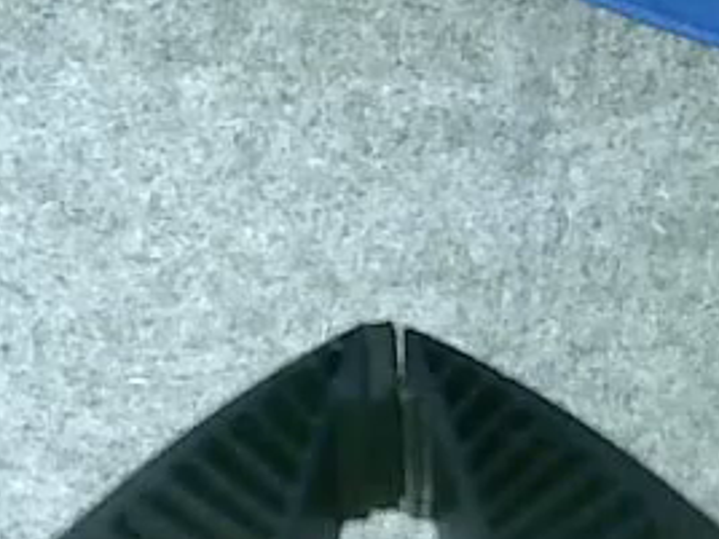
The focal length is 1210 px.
Depth-wise, the spot at pixel [103, 524] or the spot at pixel [559, 205]: which comes first?
(1) the spot at pixel [559, 205]
(2) the spot at pixel [103, 524]
2
Tell me the distance from the camera to the spot at pixel [666, 60].
(1) 60.6 cm
(2) 20.0 cm
(3) 11.5 cm
(4) 34.9 cm
2
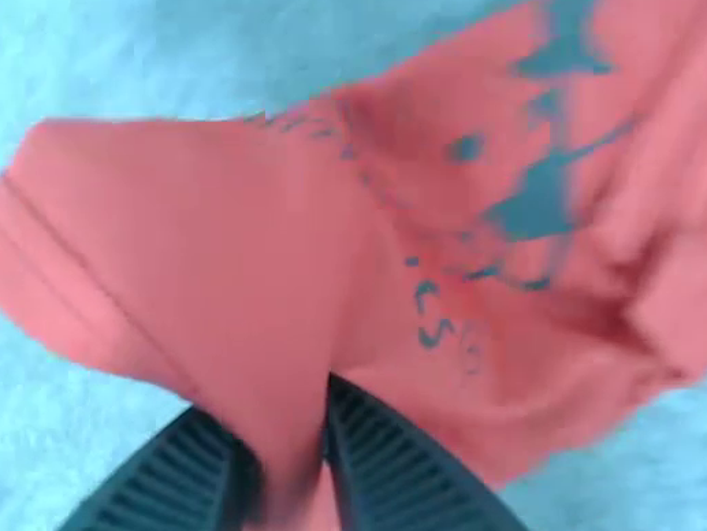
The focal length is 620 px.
Depth-wise, the spot at pixel [699, 270] or the spot at pixel [472, 526]: which comes first?
(1) the spot at pixel [699, 270]
(2) the spot at pixel [472, 526]
2
Tell me the distance from the camera to the spot at pixel [467, 509].
(1) 8.7 cm
(2) 17.6 cm
1
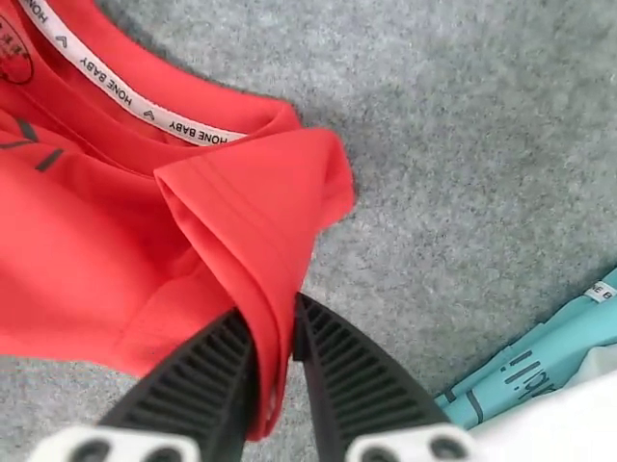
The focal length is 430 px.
Depth-wise, the spot at pixel [430, 262] or the spot at pixel [153, 444]: which comes first?
(1) the spot at pixel [430, 262]
(2) the spot at pixel [153, 444]
2
Tell me the distance from the camera to the spot at pixel [508, 170].
(1) 56.4 cm
(2) 94.5 cm
(3) 20.1 cm
(4) 33.7 cm
3
